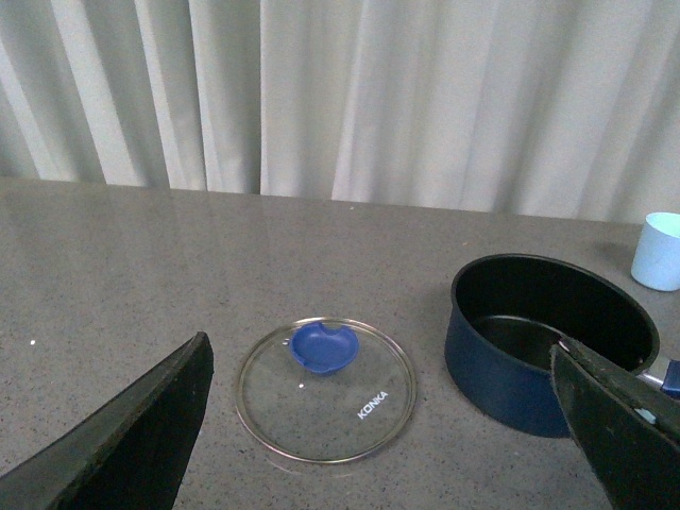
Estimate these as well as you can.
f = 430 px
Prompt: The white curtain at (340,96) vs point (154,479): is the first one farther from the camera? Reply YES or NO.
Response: YES

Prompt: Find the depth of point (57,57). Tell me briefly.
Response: Along the camera's viewing axis, point (57,57) is 71.2 centimeters out.

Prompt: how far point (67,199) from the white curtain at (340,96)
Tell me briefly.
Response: Point (67,199) and the white curtain at (340,96) sit about 52.2 centimeters from each other.

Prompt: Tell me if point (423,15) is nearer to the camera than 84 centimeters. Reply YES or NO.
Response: YES

